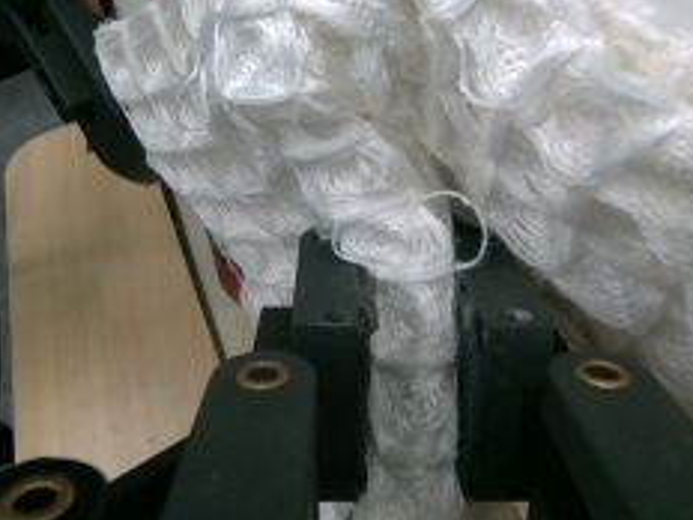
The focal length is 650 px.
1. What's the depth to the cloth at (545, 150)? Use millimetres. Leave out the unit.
79
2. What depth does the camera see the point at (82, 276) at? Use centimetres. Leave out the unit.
38.2
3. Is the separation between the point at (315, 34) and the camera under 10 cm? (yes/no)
Yes.
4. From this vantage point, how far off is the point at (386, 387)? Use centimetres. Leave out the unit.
8.6
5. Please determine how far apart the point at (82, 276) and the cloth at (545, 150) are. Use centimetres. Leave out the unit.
35.4
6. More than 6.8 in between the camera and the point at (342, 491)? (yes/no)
No.
